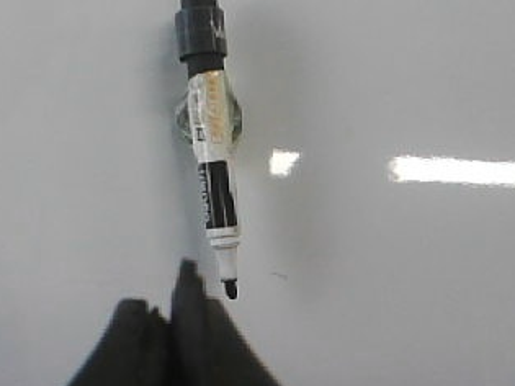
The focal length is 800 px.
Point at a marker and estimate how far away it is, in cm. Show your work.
Pixel: (198, 20)
Opposite edges: (192, 142), (233, 137)
Apparent size = √((233 - 192)² + (142 - 137)²) = 41 px
Physical size ≈ 1.8 cm
Distance from the camera = focal length × physical size / apparent size = 800 × 1.8 / 41 = 35.1 cm
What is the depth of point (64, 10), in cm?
37.6
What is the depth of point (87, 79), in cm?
37.2
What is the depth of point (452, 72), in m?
0.365
